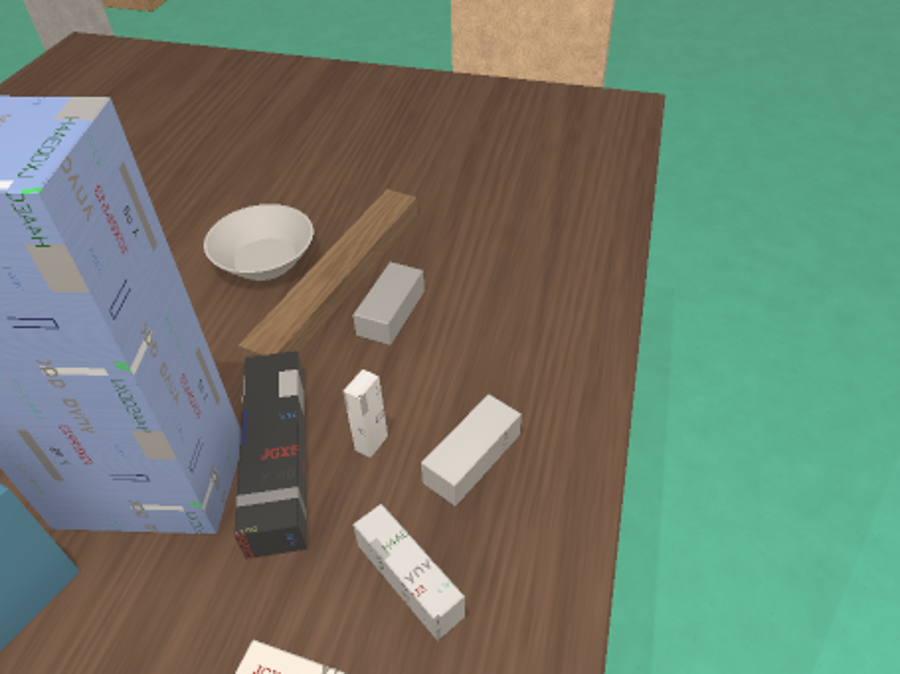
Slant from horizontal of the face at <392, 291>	1°
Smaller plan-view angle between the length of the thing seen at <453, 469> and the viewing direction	41°
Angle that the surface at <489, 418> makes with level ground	0°
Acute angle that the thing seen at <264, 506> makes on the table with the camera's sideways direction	81°
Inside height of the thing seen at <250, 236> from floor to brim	0.022 m
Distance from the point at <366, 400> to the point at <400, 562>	0.094 m
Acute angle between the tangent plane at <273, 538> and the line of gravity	2°
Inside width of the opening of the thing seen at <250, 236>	0.081 m
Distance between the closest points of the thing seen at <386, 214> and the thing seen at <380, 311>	0.024 m
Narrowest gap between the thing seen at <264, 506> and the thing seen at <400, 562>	0.029 m
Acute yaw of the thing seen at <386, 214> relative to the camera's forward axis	29°
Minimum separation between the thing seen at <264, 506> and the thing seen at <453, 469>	0.070 m
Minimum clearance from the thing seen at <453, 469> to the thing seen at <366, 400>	0.038 m
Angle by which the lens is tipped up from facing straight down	43°
